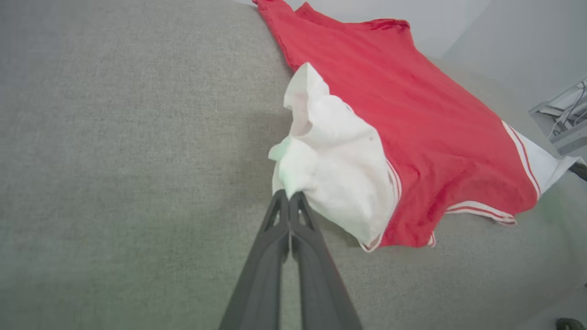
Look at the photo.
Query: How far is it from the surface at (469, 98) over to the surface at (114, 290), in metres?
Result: About 0.447 m, straight-line.
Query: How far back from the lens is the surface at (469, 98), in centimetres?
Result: It's roughly 32.3 cm from the lens.
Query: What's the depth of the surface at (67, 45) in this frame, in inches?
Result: Depth: 8.3 in.
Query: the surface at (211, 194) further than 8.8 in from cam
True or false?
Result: False
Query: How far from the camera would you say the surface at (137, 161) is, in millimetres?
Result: Roughly 166 mm.
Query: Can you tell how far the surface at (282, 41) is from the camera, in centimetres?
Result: I'd estimate 28.0 cm.
